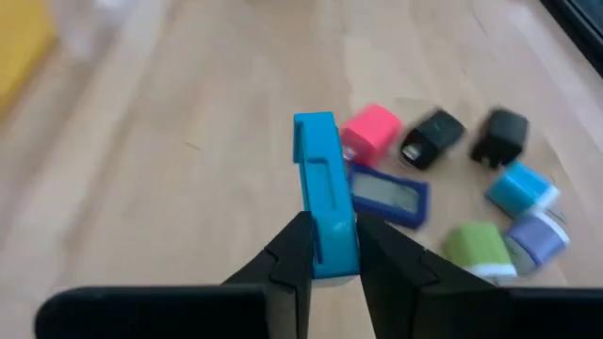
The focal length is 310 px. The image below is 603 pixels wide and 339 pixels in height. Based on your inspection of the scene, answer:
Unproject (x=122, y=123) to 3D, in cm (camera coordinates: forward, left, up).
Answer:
(25.1, 14.8, 4.0)

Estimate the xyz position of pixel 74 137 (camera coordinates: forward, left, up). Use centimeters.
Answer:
(23.9, 17.9, 2.7)

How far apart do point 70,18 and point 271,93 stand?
0.24m

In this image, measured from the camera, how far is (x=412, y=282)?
0.200 ft

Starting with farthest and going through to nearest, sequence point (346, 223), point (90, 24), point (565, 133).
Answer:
point (90, 24)
point (565, 133)
point (346, 223)

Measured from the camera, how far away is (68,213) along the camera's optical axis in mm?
206

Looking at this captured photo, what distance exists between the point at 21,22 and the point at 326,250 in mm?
332

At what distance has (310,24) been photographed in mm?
353

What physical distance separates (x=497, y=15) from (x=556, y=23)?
8.1 cm

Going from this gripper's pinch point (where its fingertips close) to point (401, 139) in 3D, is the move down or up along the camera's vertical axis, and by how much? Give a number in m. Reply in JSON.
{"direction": "up", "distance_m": 0.044}

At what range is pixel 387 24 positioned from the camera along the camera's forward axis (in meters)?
0.37

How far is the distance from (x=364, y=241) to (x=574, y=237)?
233mm

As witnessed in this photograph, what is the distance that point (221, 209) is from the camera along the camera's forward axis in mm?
216

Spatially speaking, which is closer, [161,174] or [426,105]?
[161,174]

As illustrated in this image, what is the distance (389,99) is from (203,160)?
0.18 metres

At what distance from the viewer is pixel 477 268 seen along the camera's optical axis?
7.10 inches

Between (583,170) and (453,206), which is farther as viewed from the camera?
(583,170)

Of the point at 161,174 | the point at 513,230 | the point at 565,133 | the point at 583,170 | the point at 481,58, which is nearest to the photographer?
the point at 513,230

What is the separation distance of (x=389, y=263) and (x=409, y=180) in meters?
0.17

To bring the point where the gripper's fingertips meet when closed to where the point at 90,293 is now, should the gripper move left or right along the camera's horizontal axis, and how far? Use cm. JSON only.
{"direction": "left", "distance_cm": 3.6}

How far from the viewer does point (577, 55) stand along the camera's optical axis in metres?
0.37

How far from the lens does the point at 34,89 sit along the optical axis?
0.26m

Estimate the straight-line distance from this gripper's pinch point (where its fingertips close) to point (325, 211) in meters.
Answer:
0.01

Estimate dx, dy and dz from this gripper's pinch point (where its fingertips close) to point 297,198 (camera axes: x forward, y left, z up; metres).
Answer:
(0.117, 0.015, -0.001)

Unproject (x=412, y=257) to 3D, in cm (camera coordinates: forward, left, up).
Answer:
(7.1, -2.5, -2.0)

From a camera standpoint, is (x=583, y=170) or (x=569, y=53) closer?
(x=583, y=170)

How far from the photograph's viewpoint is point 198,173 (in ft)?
0.76
